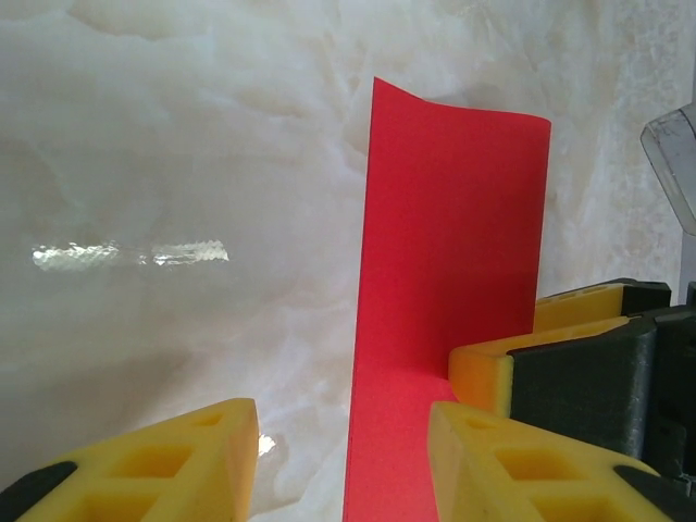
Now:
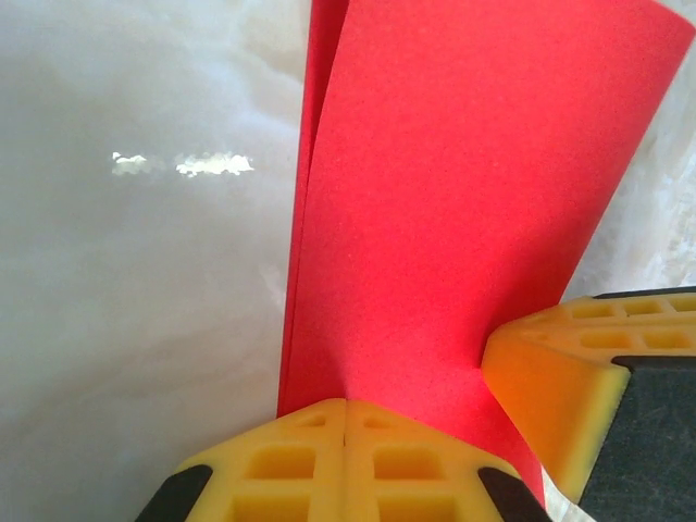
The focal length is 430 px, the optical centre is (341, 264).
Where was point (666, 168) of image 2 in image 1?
[568, 215]
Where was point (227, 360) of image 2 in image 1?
[333, 296]
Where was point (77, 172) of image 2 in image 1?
[284, 190]
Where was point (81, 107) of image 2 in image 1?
[288, 162]
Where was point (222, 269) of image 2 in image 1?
[333, 244]
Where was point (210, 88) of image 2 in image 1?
[331, 157]
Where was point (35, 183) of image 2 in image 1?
[270, 193]
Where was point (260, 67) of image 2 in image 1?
[350, 148]
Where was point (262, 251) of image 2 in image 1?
[349, 237]
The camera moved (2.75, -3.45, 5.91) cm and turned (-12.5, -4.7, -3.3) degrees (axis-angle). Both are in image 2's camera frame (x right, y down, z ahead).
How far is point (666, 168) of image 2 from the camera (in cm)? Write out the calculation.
Same point in image 1: (568, 215)
Lens distortion: small
With the camera's turn undone = (568, 215) rotated by (12.5, 4.7, 3.3) degrees = (634, 127)
Disparity in y = 127 - 168 = -41 px
Pixels from centre = 127 - 264 = -137 px
Depth = (focal length * move down - pixels from centre * move ahead) / disparity = (430 * (-3.45) - (-137) * 5.91) / (-41) = (-1483.5 - (-809.67)) / (-41) = -673.83 / (-41) = 16.4 cm
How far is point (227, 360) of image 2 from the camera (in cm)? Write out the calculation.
Same point in image 1: (333, 296)
Lens distortion: small
With the camera's turn undone = (333, 296) rotated by (12.5, 4.7, 3.3) degrees = (369, 202)
Disparity in y = 202 - 360 = -158 px
Pixels from centre = 202 - 264 = -62 px
Depth = (focal length * move down - pixels from centre * move ahead) / disparity = (430 * (-3.45) - (-62) * 5.91) / (-158) = (-1483.5 - (-366.42)) / (-158) = -1117.08 / (-158) = 7.1 cm
